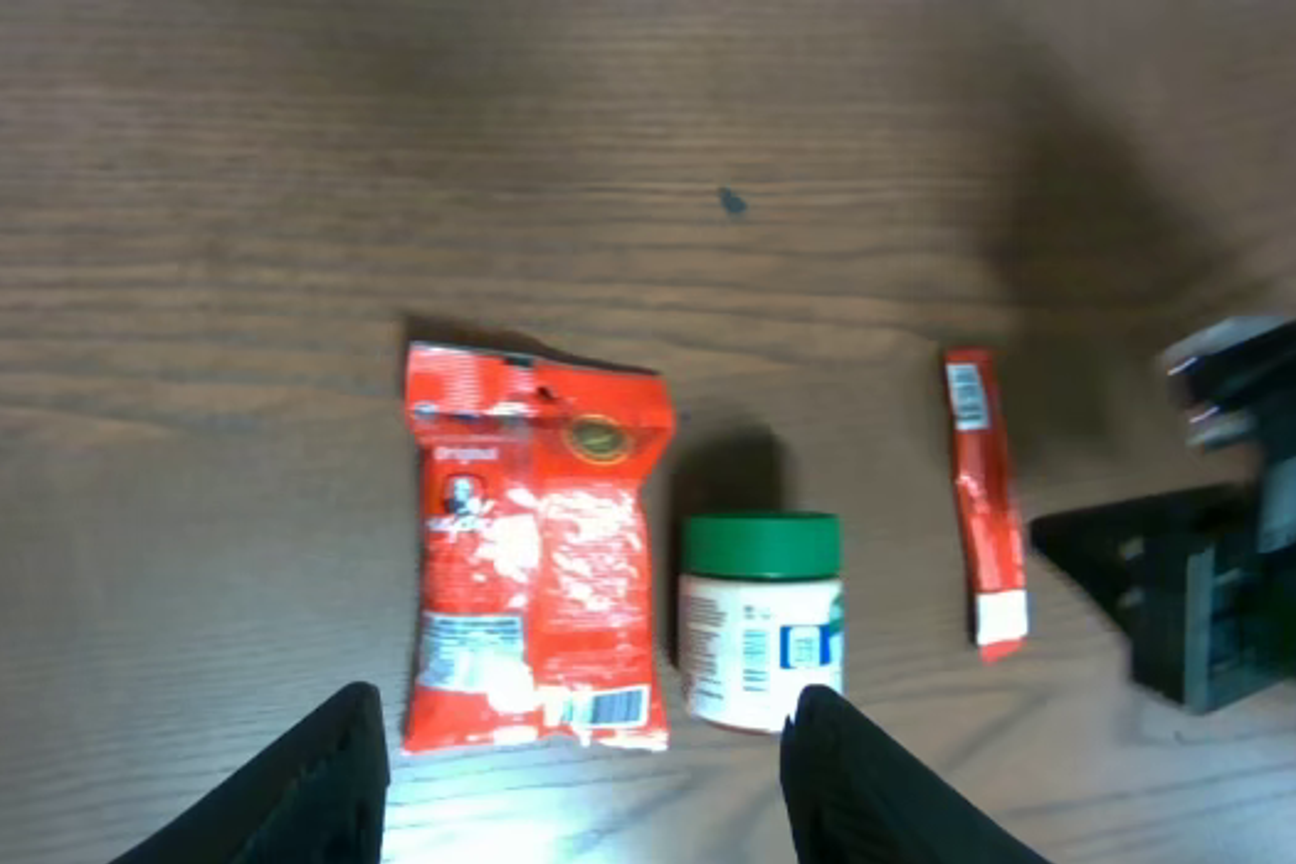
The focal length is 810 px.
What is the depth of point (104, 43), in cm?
31.7
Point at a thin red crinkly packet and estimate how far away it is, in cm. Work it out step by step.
Position in the image: (541, 433)
Edge pixels: (536, 738), (541, 358)
Span in the image = √((541 − 536)² + (738 − 358)²) = 380 px
Physical span ≈ 15.7 cm
Depth = focal length × physical span / span in the image = 810 × 15.7 / 380 = 33.5 cm
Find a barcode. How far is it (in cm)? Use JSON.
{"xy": [971, 408], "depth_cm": 40.5}
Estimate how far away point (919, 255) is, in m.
0.404
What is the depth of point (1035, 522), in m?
0.364
